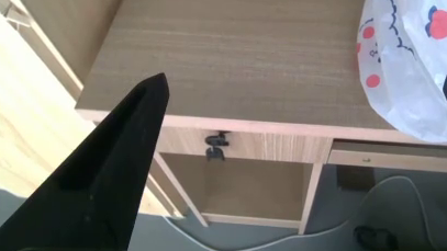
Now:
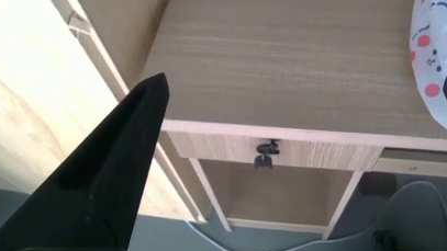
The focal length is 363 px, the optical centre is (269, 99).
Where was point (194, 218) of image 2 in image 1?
[170, 213]
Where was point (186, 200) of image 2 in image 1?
[159, 195]
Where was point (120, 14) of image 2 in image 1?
[67, 8]
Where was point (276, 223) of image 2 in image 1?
[250, 217]
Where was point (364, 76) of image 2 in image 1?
[311, 67]
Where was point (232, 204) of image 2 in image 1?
[206, 199]
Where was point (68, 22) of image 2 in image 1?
[6, 14]
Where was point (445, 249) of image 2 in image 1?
[423, 244]
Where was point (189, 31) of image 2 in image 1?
[142, 24]
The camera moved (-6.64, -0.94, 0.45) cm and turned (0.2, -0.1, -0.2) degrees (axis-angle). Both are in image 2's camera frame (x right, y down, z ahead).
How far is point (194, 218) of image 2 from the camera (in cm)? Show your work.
Match in image 1: (170, 213)
Lens distortion: small
Without the rotation = (170, 213) rotated by (-0.2, 0.1, 0.2) degrees = (170, 214)
Parallax in x = 170 - 194 = -24 px
Pixels from centre = 170 - 269 = -99 px
Depth = (focal length * move right - pixels from centre * move ahead) / parallax = (363 * (-6.64) - (-99) * 0.45) / (-24) = (-2410.32 - (-44.55)) / (-24) = -2365.77 / (-24) = 98.6 cm
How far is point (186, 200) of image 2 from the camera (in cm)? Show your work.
Match in image 1: (159, 195)
Lens distortion: small
Without the rotation = (159, 195) rotated by (-0.2, 0.1, 0.2) degrees = (159, 196)
Parallax in x = 159 - 186 = -27 px
Pixels from centre = 159 - 269 = -110 px
Depth = (focal length * move right - pixels from centre * move ahead) / parallax = (363 * (-6.64) - (-110) * 0.45) / (-27) = (-2410.32 - (-49.5)) / (-27) = -2360.82 / (-27) = 87.4 cm
